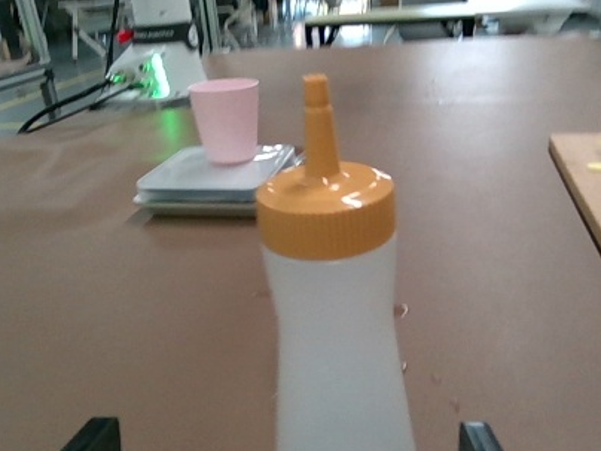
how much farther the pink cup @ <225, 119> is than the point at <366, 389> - 40 centimeters
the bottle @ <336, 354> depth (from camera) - 21 centimeters
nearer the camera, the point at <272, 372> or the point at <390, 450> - the point at <390, 450>
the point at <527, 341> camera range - 38 centimeters
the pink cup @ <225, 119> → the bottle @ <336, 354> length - 45 centimeters
